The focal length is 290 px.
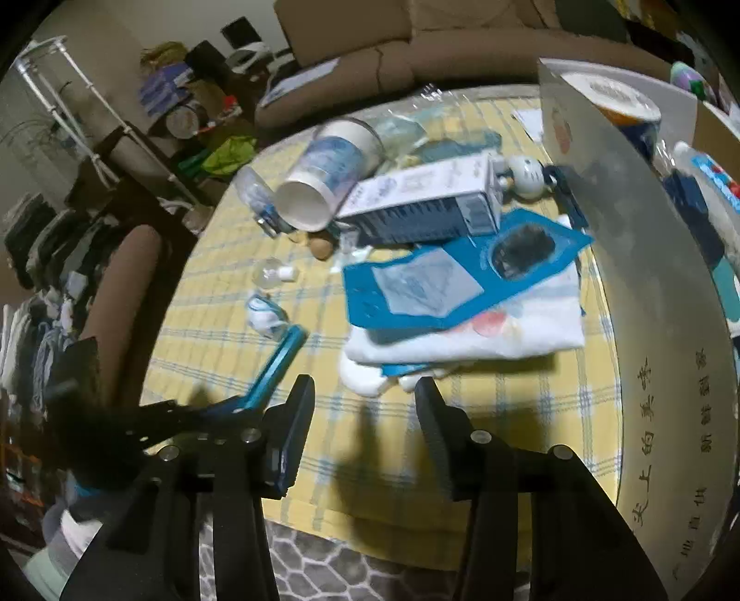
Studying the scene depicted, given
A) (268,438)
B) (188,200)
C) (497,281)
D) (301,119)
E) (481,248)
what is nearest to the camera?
(268,438)

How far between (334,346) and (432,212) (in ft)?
0.404

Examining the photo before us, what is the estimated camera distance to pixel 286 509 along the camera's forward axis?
165 mm

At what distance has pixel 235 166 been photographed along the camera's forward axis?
112.5 centimetres

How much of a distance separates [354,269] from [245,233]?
22.4 centimetres

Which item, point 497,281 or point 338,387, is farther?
point 338,387

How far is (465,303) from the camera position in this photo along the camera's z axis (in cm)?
14.5

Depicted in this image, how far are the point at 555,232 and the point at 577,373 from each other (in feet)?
0.304

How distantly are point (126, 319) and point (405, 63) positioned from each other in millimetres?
1133

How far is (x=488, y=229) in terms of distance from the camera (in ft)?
0.579

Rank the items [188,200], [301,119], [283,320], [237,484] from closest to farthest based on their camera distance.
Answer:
1. [237,484]
2. [283,320]
3. [301,119]
4. [188,200]

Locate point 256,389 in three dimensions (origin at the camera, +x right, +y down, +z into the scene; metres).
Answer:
(-0.087, 0.067, 0.214)

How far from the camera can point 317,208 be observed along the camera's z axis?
0.225m

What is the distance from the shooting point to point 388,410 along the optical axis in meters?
0.179

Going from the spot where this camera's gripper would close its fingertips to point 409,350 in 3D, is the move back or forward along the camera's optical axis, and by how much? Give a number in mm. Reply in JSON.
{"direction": "forward", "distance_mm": 22}

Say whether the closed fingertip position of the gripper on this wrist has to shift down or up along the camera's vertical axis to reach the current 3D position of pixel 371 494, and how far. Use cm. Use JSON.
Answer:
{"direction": "down", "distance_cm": 8.3}

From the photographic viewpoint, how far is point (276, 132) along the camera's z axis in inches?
35.79

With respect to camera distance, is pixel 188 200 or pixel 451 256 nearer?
pixel 451 256

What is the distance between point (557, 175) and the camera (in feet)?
0.650

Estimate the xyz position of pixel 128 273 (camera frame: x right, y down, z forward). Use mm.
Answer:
(-680, -97, 613)

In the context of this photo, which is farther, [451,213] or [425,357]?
[451,213]

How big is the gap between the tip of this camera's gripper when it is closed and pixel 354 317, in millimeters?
35

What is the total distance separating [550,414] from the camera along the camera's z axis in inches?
5.39

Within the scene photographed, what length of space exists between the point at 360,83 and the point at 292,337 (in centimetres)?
88.1

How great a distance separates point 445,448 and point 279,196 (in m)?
0.224

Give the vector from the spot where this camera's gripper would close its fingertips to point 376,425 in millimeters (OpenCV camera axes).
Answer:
(7, 41, 48)

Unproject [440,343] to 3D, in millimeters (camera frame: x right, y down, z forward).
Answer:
(39, 18, 141)
